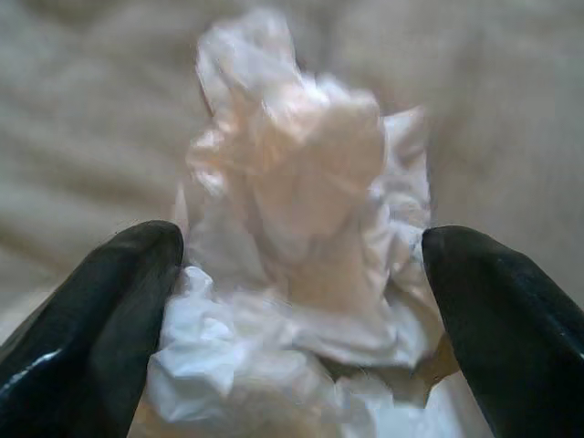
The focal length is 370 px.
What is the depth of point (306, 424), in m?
0.082
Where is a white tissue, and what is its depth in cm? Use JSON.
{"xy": [308, 214], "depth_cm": 9.1}
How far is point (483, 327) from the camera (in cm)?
7.3
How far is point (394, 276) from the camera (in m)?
0.098
